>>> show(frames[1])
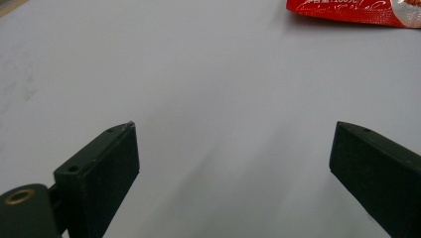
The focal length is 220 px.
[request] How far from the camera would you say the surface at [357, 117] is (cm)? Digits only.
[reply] 13.5
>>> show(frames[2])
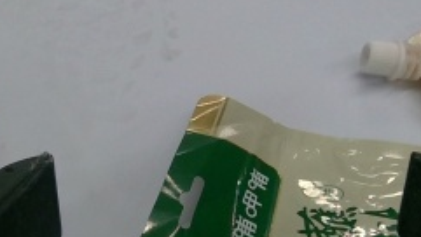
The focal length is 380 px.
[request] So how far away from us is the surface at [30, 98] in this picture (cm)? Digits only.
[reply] 23.7
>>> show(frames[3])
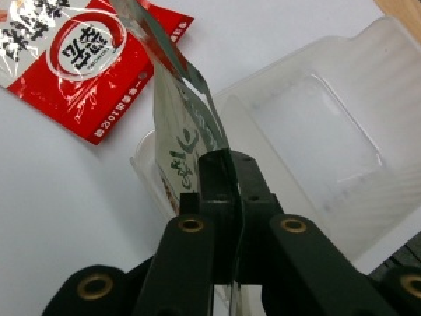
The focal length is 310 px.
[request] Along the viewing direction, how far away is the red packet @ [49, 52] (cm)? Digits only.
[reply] 27.5
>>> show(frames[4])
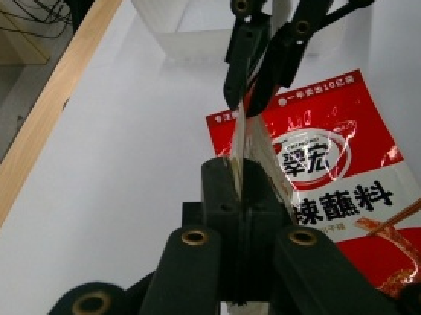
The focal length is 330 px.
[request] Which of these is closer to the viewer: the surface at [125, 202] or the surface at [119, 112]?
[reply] surface at [125, 202]
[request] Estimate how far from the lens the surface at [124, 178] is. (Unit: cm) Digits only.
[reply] 36.2
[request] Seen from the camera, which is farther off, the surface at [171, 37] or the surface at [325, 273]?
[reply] surface at [171, 37]
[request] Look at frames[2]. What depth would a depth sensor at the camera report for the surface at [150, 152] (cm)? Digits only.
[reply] 19.8
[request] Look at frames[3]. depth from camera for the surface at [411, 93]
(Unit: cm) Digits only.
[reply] 26.2
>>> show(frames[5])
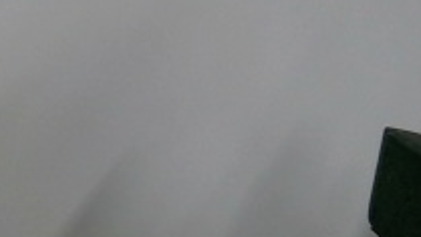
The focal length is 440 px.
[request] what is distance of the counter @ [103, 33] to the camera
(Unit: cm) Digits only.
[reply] 15.4
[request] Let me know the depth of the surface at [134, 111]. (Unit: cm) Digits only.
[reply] 13.9
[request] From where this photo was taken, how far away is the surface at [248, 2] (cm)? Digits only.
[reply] 15.7
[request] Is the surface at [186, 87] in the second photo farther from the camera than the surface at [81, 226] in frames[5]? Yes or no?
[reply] Yes.
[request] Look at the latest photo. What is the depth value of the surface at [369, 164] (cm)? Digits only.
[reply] 13.0
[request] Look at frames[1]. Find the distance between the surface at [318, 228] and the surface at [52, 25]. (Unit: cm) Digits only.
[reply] 33.2
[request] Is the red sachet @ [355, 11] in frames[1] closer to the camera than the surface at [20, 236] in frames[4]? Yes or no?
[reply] Yes.
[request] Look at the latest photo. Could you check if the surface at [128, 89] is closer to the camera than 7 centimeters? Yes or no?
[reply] No.
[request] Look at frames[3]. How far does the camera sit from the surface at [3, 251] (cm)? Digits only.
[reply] 22.9
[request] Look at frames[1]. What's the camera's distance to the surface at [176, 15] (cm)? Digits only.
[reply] 22.3
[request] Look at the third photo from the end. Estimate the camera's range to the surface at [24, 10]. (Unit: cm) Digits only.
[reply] 27.4
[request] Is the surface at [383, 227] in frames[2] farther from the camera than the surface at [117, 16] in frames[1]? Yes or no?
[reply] No.
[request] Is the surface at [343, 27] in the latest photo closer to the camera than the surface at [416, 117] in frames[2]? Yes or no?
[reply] Yes.
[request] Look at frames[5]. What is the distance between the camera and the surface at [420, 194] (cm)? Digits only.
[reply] 8.8
